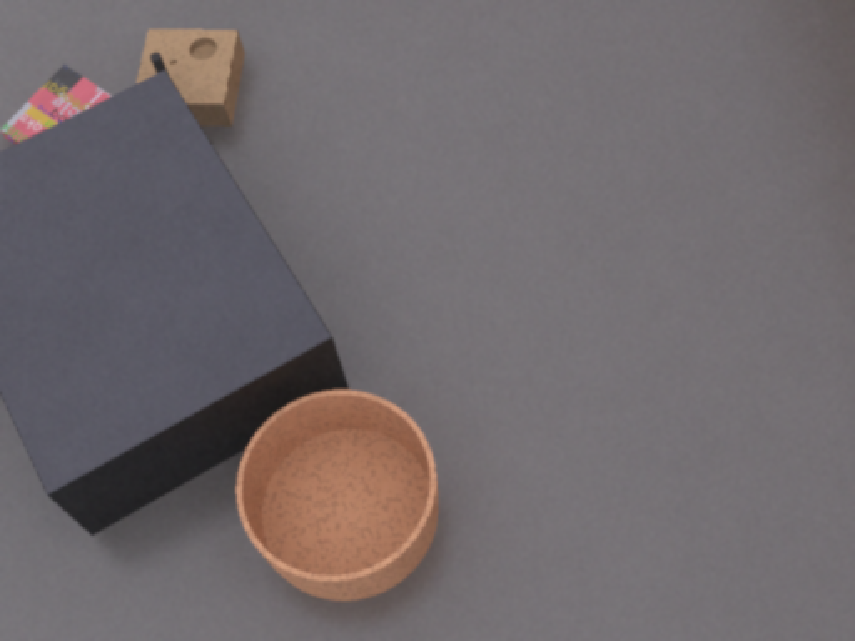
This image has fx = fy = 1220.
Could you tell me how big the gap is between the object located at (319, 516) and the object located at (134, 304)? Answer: 12 millimetres
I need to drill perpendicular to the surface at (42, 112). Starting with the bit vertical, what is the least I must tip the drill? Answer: 9 deg
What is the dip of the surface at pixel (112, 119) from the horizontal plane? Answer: 0 deg
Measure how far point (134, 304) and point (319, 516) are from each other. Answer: 177 millimetres
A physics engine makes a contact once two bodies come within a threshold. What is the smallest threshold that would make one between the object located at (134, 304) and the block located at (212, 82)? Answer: 12 millimetres
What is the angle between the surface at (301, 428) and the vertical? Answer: 3 deg
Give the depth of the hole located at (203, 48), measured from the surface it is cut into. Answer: 8 millimetres
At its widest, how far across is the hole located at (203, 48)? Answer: 21 millimetres
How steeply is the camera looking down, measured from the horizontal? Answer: 63 deg
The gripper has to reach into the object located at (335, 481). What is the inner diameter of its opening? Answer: 113 millimetres
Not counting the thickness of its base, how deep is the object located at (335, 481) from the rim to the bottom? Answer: 53 millimetres
